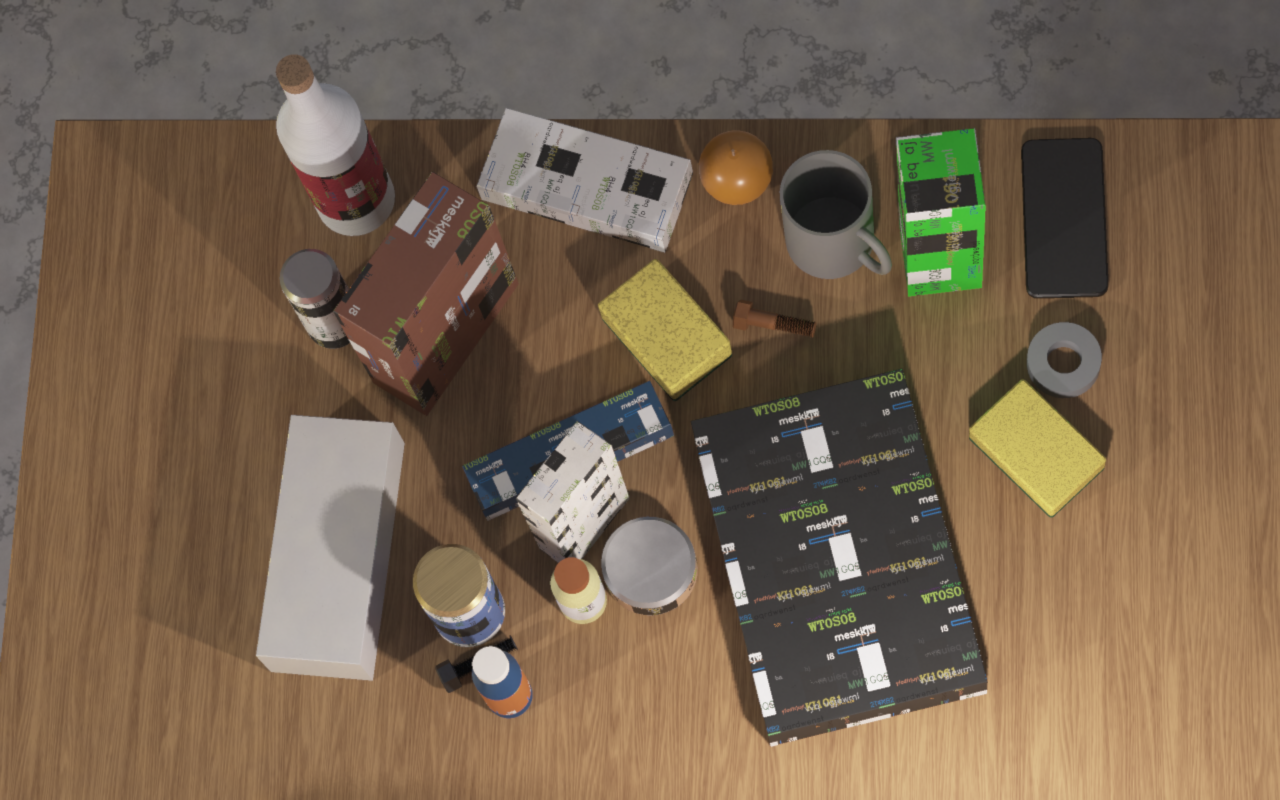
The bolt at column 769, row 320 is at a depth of two hundred eighty-three centimetres.
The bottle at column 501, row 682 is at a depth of two hundred sixty-six centimetres.
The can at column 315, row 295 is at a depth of two hundred seventy-six centimetres.
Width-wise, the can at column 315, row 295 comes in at five centimetres.
